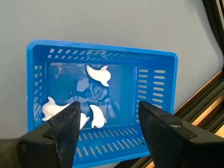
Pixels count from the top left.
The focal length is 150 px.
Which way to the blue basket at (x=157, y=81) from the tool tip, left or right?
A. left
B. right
B
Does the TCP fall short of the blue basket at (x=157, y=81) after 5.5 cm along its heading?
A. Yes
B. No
A
